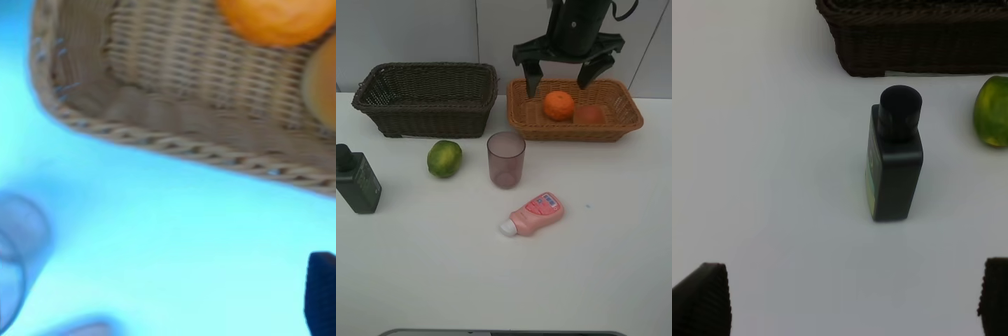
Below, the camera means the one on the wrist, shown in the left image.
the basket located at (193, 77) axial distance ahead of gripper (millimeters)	185
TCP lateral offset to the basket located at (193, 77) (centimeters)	right: 3.4
